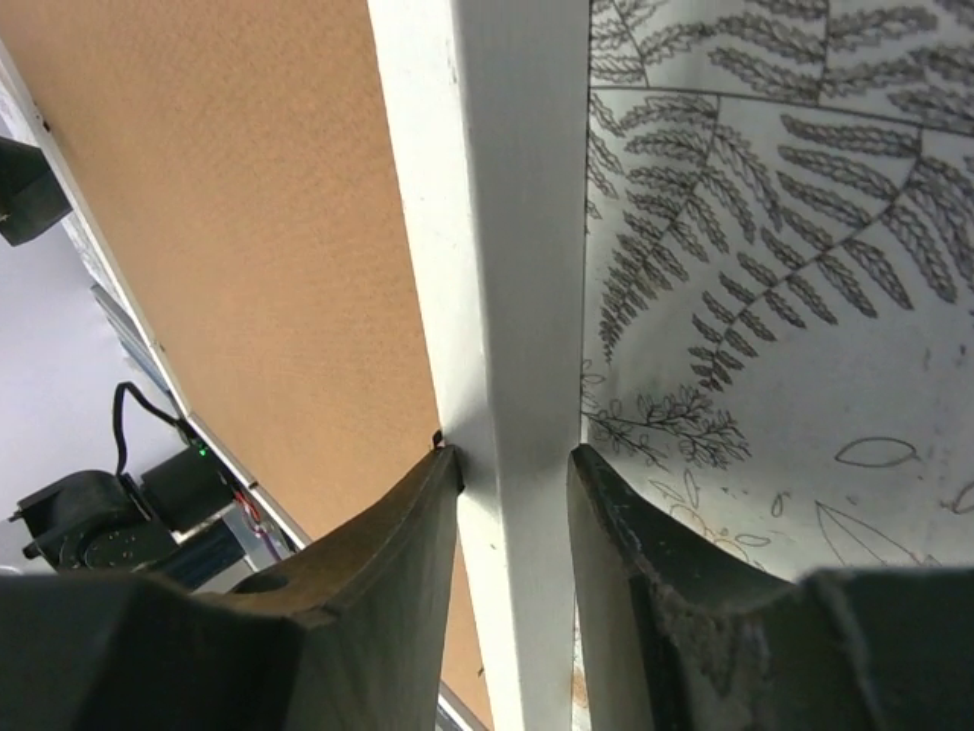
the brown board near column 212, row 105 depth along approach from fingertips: 9.3 centimeters.
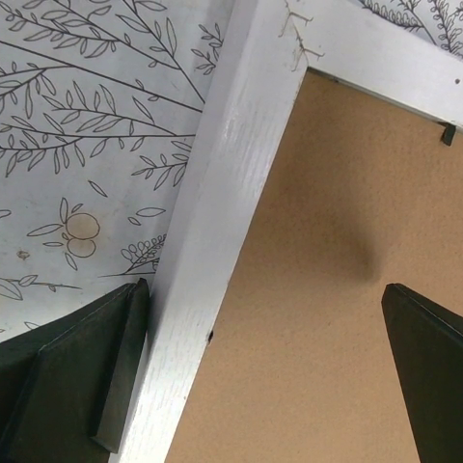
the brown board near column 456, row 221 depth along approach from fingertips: 3.3 centimeters.
